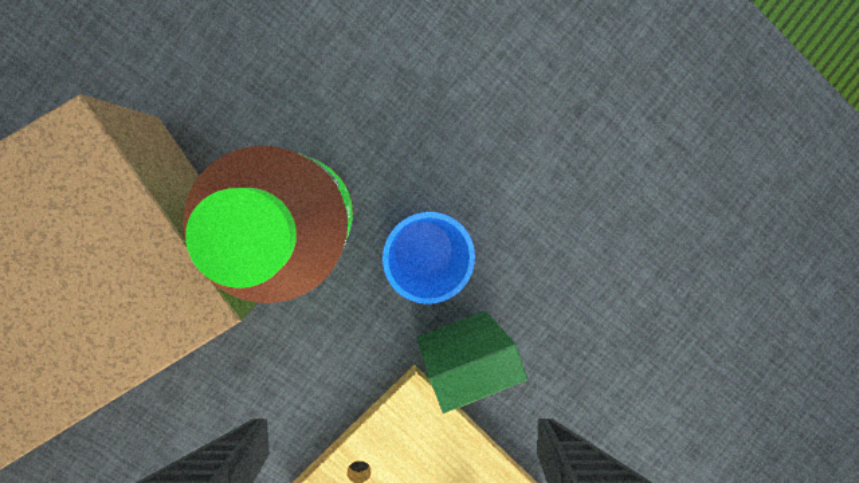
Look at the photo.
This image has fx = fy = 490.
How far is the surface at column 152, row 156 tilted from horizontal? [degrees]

90 degrees

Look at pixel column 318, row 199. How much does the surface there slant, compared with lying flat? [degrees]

57 degrees

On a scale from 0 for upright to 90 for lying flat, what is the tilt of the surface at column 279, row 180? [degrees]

33 degrees

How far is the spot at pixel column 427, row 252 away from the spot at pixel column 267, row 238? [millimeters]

144 mm

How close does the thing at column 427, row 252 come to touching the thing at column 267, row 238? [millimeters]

19 mm

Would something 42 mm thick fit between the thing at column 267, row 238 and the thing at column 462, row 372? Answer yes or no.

yes

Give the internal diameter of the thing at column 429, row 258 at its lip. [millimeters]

43 mm

